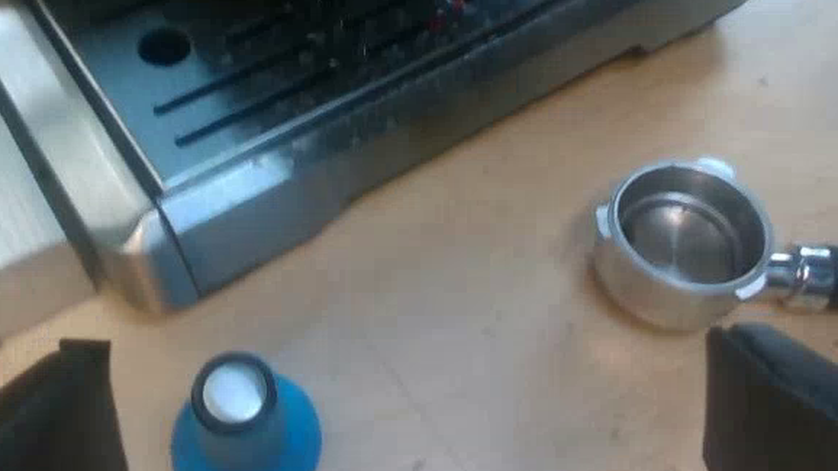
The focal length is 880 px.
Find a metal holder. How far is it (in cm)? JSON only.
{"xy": [685, 252], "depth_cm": 34.6}
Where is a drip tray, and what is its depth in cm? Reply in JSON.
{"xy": [273, 60], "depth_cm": 32.5}
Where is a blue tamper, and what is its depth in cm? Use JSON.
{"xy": [247, 441], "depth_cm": 25.2}
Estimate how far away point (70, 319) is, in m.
0.328
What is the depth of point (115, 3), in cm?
33.1
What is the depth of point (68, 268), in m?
0.306
